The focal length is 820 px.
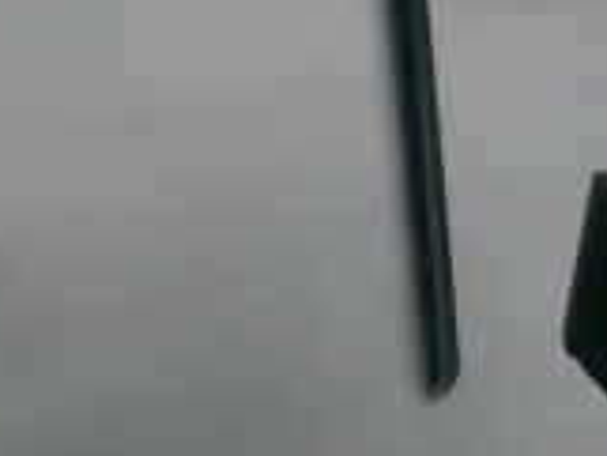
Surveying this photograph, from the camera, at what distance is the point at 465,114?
176 mm

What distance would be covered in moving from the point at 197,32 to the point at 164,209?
0.046 meters

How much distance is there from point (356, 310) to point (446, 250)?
0.85 inches

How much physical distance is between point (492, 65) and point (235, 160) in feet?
0.210

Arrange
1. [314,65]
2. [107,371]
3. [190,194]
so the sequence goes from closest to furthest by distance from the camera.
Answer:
[107,371] → [190,194] → [314,65]

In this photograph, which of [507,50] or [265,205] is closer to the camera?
[265,205]

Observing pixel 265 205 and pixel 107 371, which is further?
pixel 265 205

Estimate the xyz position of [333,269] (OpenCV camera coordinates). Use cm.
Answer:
(0.5, 0.7, 14.8)

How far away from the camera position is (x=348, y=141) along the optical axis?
165 mm

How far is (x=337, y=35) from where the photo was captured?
0.592ft

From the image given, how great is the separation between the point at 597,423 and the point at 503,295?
25 millimetres

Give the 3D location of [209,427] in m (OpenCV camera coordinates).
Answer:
(-0.015, 0.031, 0.127)

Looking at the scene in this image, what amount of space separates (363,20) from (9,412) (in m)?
0.114

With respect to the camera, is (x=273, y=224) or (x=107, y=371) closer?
(x=107, y=371)

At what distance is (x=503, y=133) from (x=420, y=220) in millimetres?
31

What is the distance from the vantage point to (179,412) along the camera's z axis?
0.417 ft

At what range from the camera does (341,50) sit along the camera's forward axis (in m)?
0.178

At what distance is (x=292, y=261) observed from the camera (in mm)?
147

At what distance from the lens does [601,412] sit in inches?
5.73

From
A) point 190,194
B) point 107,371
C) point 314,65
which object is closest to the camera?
point 107,371

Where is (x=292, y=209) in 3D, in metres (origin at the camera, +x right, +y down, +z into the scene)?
(-0.003, -0.004, 0.153)

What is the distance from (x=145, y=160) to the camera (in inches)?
5.96

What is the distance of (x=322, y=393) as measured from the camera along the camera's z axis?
13.5cm
